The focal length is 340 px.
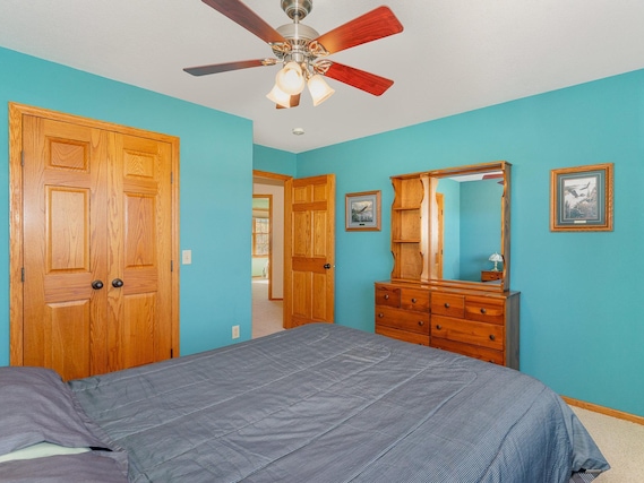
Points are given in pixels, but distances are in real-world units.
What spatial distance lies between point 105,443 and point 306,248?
146 inches

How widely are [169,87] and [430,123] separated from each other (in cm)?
252

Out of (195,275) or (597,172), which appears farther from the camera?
(195,275)

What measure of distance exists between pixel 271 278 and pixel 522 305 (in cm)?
526

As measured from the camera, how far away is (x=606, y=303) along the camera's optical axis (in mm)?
2535

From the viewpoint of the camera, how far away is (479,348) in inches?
111

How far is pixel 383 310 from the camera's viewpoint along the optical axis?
11.6 ft

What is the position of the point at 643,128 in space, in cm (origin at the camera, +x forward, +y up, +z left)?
(239, 82, -232)

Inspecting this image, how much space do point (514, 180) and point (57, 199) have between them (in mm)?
3700

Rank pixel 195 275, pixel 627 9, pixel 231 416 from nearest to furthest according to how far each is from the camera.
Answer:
1. pixel 231 416
2. pixel 627 9
3. pixel 195 275

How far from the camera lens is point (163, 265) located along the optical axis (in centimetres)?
309

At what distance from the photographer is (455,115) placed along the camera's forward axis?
338 cm

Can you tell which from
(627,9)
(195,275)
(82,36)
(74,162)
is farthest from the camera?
(195,275)

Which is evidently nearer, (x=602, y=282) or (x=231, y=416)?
(x=231, y=416)

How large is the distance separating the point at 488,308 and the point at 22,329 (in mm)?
3448

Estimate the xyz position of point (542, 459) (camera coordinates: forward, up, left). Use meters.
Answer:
(1.24, -0.81, -0.82)

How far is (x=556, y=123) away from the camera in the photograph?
277cm

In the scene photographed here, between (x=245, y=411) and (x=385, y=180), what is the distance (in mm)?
3226

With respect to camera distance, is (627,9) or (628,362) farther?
(628,362)

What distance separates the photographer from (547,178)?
2.83 meters

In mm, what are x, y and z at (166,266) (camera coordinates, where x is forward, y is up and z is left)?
(3106, -223, 1379)

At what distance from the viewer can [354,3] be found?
1810mm

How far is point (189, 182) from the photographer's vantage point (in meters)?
3.24
